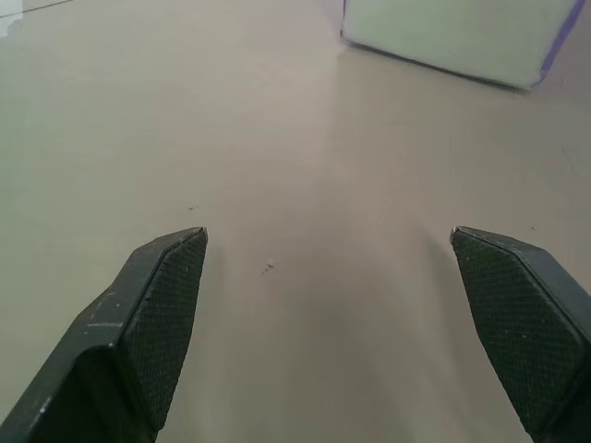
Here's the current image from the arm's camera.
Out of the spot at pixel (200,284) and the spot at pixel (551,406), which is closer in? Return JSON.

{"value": "spot at pixel (551,406)"}

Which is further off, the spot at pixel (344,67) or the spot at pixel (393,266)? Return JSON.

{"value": "spot at pixel (344,67)"}

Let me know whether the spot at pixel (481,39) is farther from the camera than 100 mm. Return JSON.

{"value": true}

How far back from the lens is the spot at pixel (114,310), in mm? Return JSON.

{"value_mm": 61}

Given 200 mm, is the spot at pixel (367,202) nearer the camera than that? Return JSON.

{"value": true}

